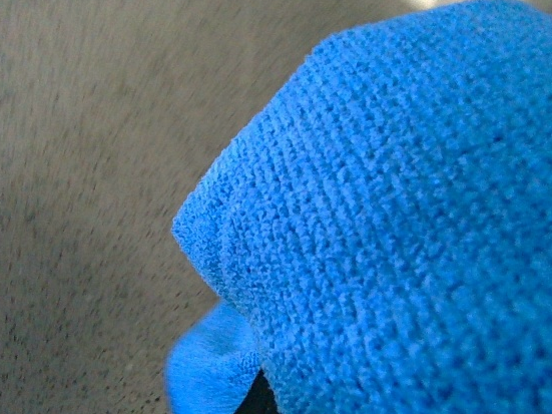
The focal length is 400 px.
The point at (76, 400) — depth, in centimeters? 23.4 cm.
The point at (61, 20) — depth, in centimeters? 30.7 cm.
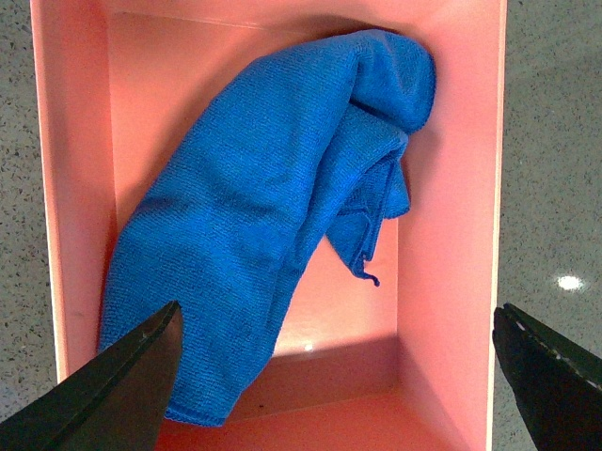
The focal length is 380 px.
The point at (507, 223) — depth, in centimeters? 36.5 cm.
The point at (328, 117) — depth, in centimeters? 23.5 cm.
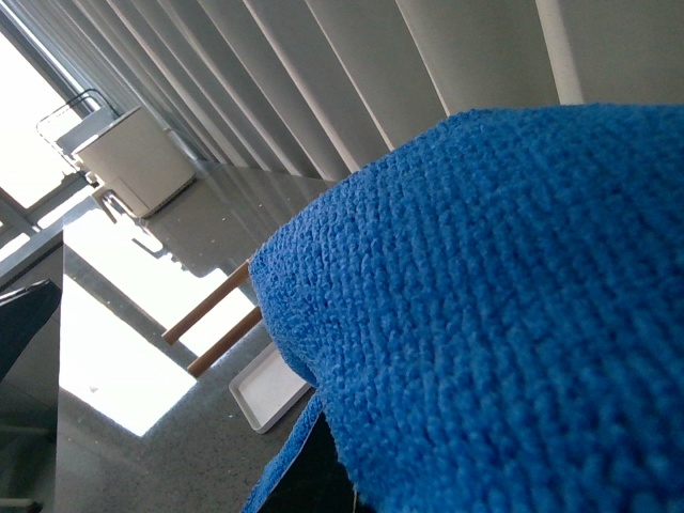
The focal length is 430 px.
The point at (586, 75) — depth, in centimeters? 35.5 cm.
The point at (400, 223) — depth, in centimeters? 6.8 cm.
